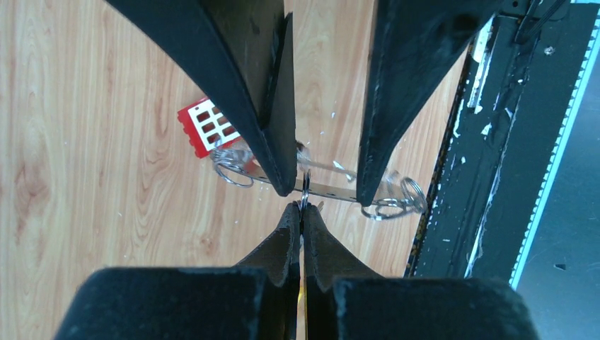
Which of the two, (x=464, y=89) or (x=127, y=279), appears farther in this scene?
(x=464, y=89)

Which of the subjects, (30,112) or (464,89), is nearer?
(464,89)

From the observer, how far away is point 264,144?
0.304 ft

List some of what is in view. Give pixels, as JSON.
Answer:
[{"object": "small silvery split ring", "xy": [305, 193]}, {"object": "perforated metal strip", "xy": [332, 188]}]

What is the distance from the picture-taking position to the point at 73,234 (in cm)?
45.6

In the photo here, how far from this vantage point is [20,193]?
0.45 meters

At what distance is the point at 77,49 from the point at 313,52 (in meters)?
0.32

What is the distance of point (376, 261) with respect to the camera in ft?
1.34

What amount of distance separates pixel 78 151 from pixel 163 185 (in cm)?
13.5

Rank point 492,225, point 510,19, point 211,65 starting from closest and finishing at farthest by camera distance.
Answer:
point 211,65 < point 510,19 < point 492,225

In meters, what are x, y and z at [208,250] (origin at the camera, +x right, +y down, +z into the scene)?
(-0.138, 0.110, 0.435)

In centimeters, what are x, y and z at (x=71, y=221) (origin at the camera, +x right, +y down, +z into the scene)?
(-35.0, 7.2, 45.3)

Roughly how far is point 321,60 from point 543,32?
0.25m

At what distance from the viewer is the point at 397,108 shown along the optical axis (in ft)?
0.25

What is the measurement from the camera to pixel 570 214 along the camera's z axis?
36.9 centimetres

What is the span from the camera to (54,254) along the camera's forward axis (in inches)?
18.33

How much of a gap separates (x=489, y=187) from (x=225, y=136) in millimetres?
330

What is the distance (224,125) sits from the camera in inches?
14.42
